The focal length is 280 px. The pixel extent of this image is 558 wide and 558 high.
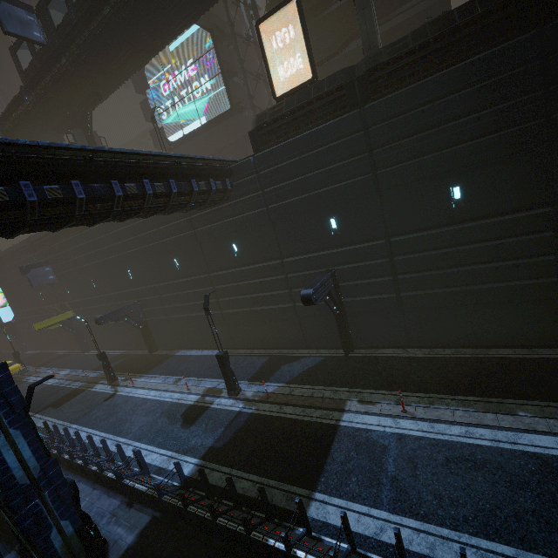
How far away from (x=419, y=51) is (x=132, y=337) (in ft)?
96.7

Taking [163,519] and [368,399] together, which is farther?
[368,399]

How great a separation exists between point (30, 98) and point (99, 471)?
29.9 metres

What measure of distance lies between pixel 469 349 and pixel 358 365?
5.21 meters

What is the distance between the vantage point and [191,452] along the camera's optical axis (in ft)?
38.6

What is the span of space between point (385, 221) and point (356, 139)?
404 centimetres

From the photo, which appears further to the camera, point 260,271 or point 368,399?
point 260,271

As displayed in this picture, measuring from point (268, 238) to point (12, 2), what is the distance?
2355 cm

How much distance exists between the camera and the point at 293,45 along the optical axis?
2233cm

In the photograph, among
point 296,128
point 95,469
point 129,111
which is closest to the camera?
point 95,469

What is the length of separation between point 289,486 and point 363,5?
20756 millimetres

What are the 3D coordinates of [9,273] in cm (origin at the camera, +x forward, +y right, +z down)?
(3541, -3424, -72)

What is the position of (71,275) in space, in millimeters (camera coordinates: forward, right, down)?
(28312, -21102, -398)

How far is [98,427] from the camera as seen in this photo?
1559 cm

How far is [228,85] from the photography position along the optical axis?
25641 millimetres

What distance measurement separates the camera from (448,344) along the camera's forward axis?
13859mm

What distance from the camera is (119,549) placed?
8.58m

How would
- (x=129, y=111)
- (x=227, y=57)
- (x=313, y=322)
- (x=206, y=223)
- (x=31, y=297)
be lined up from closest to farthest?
(x=313, y=322) < (x=206, y=223) < (x=227, y=57) < (x=31, y=297) < (x=129, y=111)

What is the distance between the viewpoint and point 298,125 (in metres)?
14.2

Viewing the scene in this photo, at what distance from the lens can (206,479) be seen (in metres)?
9.18

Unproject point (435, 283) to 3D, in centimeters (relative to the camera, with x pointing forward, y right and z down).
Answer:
(1308, 734, 22)

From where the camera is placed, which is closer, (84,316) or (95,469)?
(95,469)

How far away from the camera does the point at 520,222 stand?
433 inches
